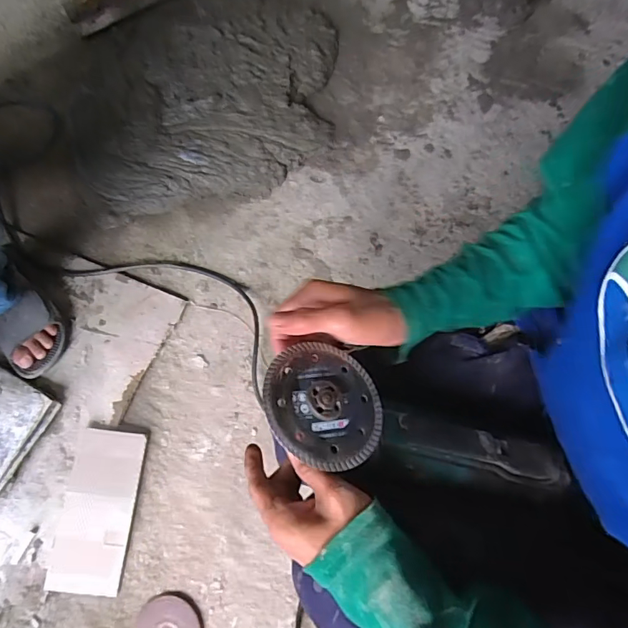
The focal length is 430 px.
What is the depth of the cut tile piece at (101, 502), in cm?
67.9
